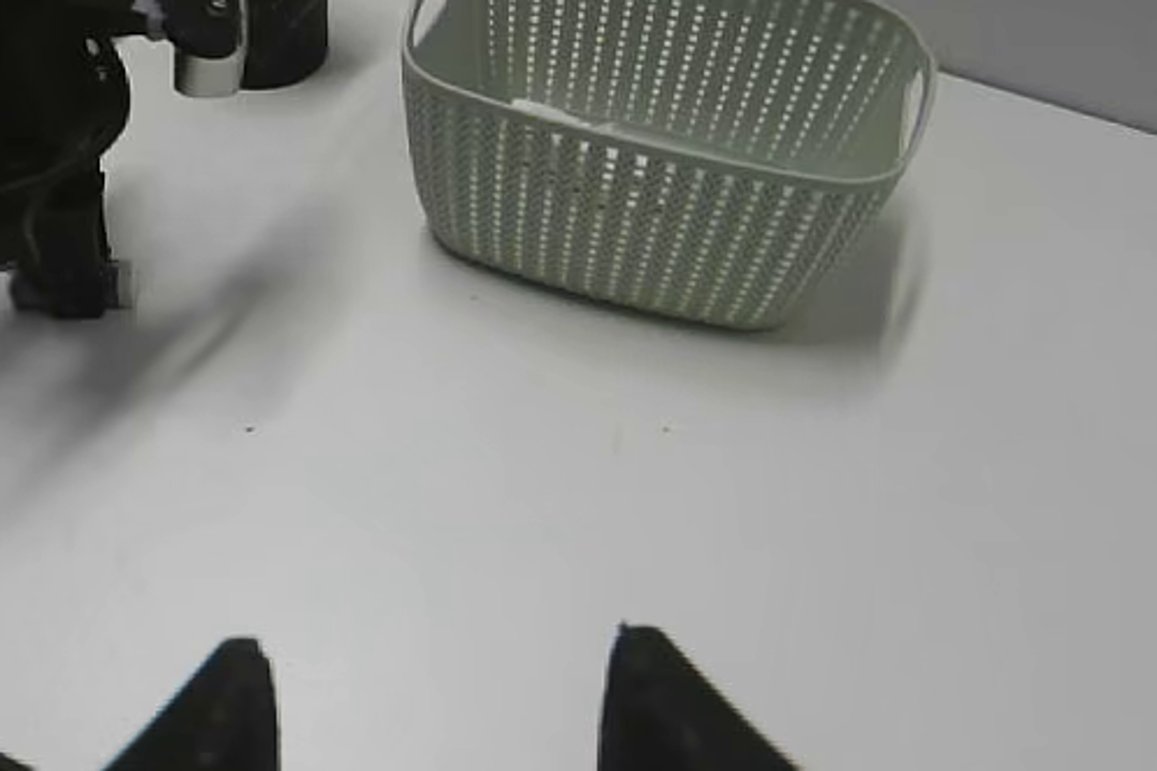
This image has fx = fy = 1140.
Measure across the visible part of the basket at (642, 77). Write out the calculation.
Real span ≈ 19.1 cm
Edge pixels: (405, 87), (901, 177)
Apparent span = √((901 - 405)² + (177 - 87)²) = 504 px
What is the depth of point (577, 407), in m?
0.46
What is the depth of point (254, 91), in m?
0.58
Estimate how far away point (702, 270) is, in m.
0.46
